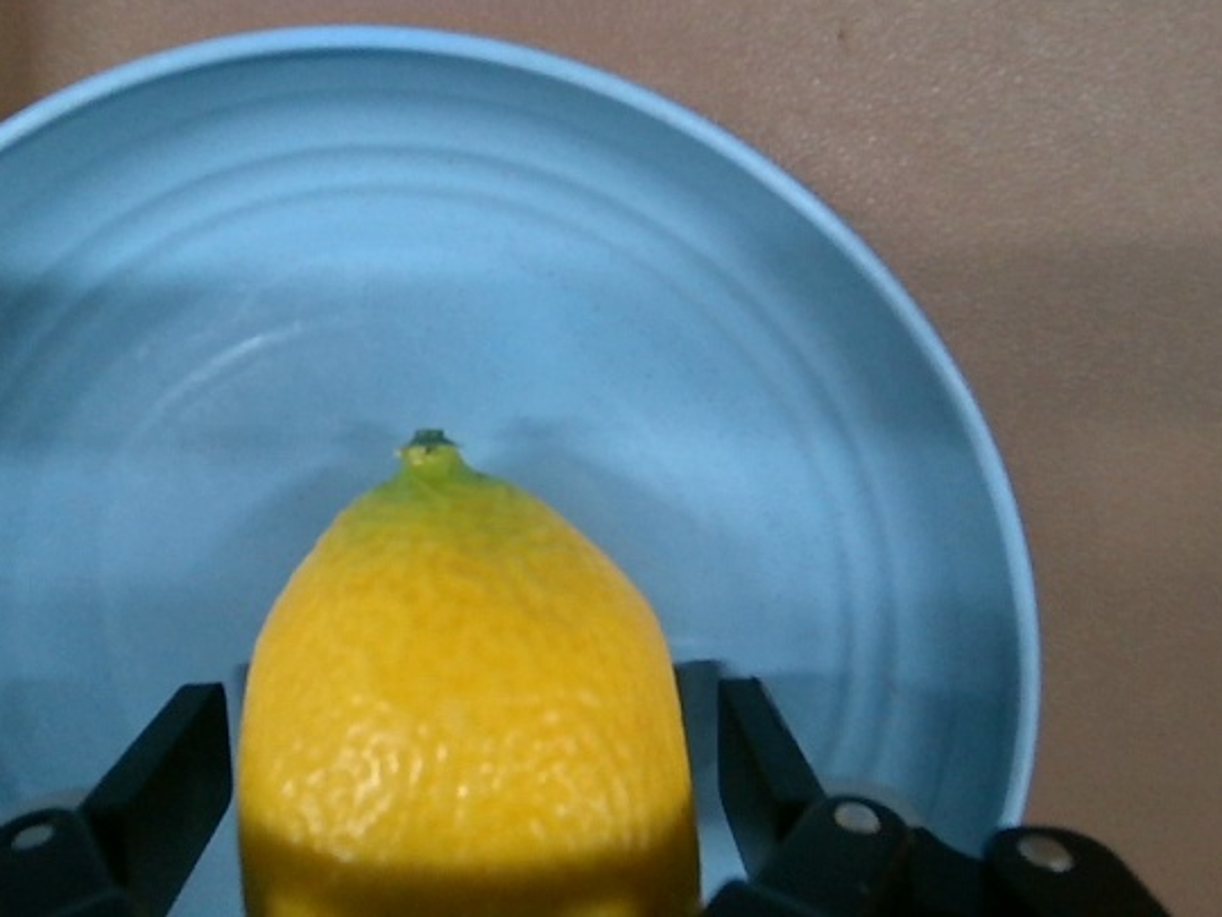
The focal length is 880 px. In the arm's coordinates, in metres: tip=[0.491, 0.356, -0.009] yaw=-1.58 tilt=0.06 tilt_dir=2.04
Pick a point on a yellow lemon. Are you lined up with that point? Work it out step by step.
Yellow lemon: pixel (460, 691)
Spot straight below the gripper: (474, 696)
Error right in the image: about 0.006 m
Error up in the image: about 0.034 m
Image right, in the arm's axes = (cos(yaw), sin(yaw)) = (cos(-1.58), sin(-1.58)) = (-0.009, -1.000)
Image up, in the arm's axes = (-sin(yaw), cos(yaw)) = (1.000, -0.009)
Move = error right * image right + error up * image up = 0.006 * (-0.009, -1.000) + 0.034 * (1.000, -0.009) = (0.034, -0.006) m
Target = tip + move = (0.491, 0.356) + (0.034, -0.006) = (0.525, 0.350) m
Distance to move = sqrt(0.034^2 + (-0.006)^2) = 0.035 m
Lined up (within 0.02 m)? 0.035 >= 0.02, so no
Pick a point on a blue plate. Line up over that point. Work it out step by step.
Blue plate: pixel (143, 329)
Spot straight below the gripper: (474, 696)
Error right in the image: about -0.048 m
Error up in the image: about 0.072 m
Image right, in the arm's axes = (cos(yaw), sin(yaw)) = (cos(-1.58), sin(-1.58)) = (-0.009, -1.000)
Image up, in the arm's axes = (-sin(yaw), cos(yaw)) = (1.000, -0.009)
Move = error right * image right + error up * image up = -0.048 * (-0.009, -1.000) + 0.072 * (1.000, -0.009) = (0.072, 0.047) m
Target = tip + move = (0.491, 0.356) + (0.072, 0.047) = (0.563, 0.403) m
Distance to move = sqrt(0.072^2 + 0.047^2) = 0.086 m
Already lined up (within 0.02 m)? 0.086 >= 0.02, so no
